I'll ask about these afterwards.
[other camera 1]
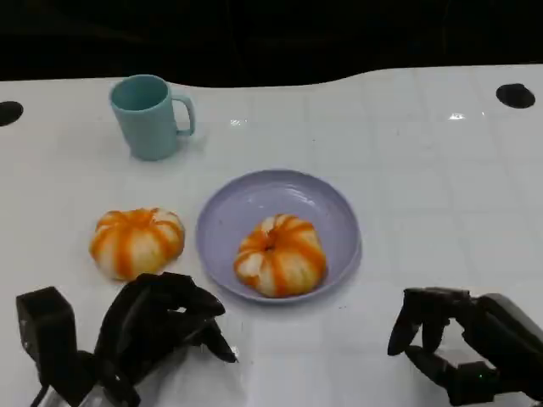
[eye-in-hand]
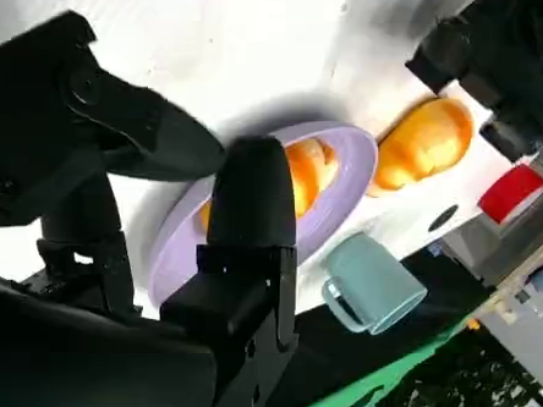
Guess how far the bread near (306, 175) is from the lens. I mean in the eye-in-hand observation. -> 11.1 inches
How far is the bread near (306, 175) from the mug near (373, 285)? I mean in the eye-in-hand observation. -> 10.5 inches
